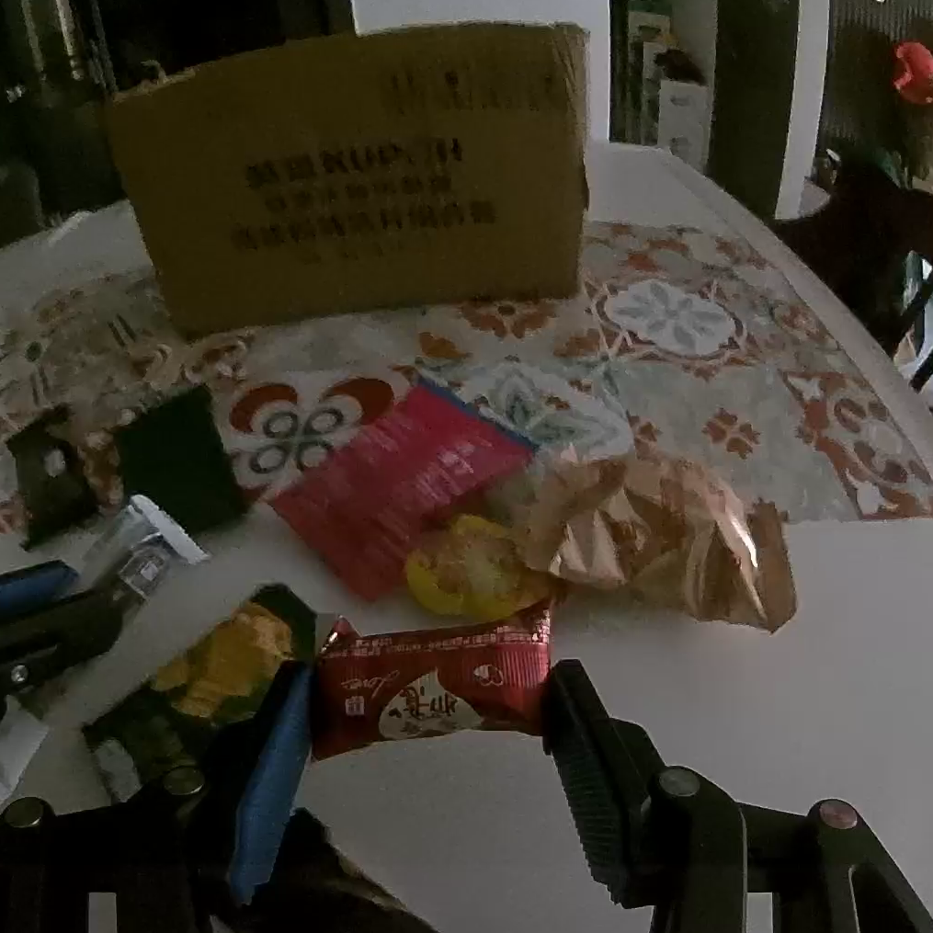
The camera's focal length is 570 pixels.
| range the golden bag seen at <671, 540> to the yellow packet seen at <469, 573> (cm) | 6 |
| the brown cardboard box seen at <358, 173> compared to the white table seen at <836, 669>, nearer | white table |
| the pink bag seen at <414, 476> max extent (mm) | 74 |
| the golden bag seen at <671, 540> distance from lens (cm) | 14 |
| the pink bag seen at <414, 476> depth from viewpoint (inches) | 7 |
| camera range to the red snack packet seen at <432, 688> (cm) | 11 |
